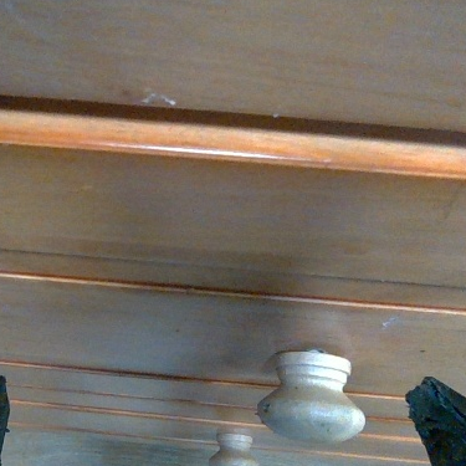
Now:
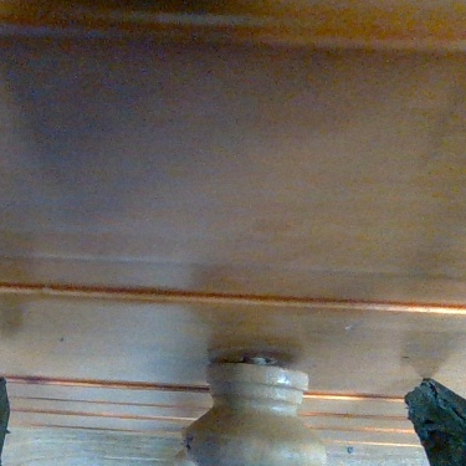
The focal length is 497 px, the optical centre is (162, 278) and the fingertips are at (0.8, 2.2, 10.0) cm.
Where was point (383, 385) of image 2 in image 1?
[406, 383]
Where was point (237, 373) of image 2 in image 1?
[302, 358]
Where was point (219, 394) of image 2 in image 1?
[287, 374]
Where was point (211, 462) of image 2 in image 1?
[285, 420]
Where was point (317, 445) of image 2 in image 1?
[359, 411]
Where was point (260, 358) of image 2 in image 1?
[315, 350]
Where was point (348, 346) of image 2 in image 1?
[383, 340]
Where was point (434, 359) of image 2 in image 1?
[444, 355]
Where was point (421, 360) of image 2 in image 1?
[435, 356]
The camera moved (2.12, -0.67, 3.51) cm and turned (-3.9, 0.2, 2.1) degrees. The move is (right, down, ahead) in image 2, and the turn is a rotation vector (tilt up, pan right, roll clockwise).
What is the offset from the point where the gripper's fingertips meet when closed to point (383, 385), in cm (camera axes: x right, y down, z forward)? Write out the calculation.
In image 1: (406, 383)
Lens distortion: small
Without the rotation = (406, 383) rotated by (3.9, -0.2, -2.1) degrees = (404, 339)
Disparity in y = 339 − 385 = -46 px
Pixels from centre = 339 − 278 = 61 px
Depth = (focal length × move down − pixels from centre × move ahead) / disparity = (497 × (-0.67) − 61 × 3.51) / (-46) = (-332.99 − 214.11) / (-46) = -547.1 / (-46) = 11.9 cm
Right of the camera = (x − centre x) × depth / focal length = (383 − 162) × 11.9 / 497 = 5.3 cm
Down from the camera = (y − centre y) × depth / focal length = (385 − 278) × 11.9 / 497 = 2.6 cm
Offset = (right, down, depth) − fingertips = (5.3, 2.6, 11.9) − (0.8, 2.2, 10.0) = (4.5, 0.4, 1.9) cm
Would the fingertips close on that exact spot? maybe
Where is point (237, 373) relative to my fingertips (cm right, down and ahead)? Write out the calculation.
In image 1: (302, 358)
Lens distortion: small
Without the rotation = (302, 358) rotated by (3.9, -0.2, -2.1) degrees = (301, 318)
Disparity in x = 301 − 237 = 64 px
Pixels from centre = 301 − 162 = 139 px
Depth = (focal length × move right − pixels from centre × move ahead) / disparity = (497 × 2.12 − 139 × 3.51) / 64 = (1053.64 − 487.89) / 64 = 565.75 / 64 = 8.8 cm
Right of the camera = (x − centre x) × depth / focal length = (237 − 162) × 8.8 / 497 = 1.3 cm
Down from the camera = (y − centre y) × depth / focal length = (373 − 278) × 8.8 / 497 = 1.7 cm
Offset = (right, down, depth) − fingertips = (1.3, 1.7, 8.8) − (0.8, 2.2, 10.0) = (0.5, -0.5, -1.2) cm
Would the fingertips close on that exact spot? maybe
